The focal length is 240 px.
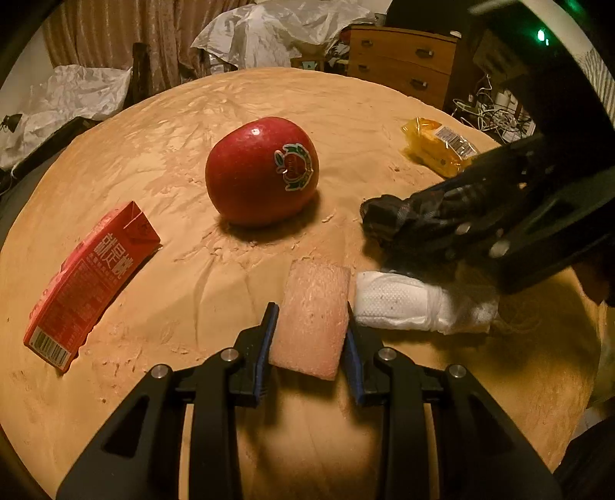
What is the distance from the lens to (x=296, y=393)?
3.64 inches

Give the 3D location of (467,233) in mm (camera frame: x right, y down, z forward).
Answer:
(64, -8, 80)

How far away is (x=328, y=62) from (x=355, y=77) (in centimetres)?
33.3

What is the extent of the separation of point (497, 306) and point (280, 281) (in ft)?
0.404

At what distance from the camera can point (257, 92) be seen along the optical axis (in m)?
0.452

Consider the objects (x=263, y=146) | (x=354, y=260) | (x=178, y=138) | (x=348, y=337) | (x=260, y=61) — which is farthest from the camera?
(x=260, y=61)

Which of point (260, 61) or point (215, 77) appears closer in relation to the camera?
point (215, 77)

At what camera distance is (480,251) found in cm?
7.2

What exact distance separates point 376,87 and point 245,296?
2.029ft

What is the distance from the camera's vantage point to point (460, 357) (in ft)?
0.325

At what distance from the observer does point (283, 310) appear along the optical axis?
0.095m

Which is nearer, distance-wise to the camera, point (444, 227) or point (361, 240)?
point (444, 227)

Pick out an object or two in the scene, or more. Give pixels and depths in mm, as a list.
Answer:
- pink sponge (312, 319): 91 mm
- red apple (262, 171): 117 mm
- table (384, 112): 345 mm

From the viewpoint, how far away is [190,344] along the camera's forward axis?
10.2 centimetres

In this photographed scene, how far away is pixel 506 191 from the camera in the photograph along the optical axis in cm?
7.0

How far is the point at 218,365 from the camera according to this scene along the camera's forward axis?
0.224ft

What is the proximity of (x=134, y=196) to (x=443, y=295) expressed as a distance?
0.903 feet

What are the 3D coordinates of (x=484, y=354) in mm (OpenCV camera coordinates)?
(101, 58, 98)
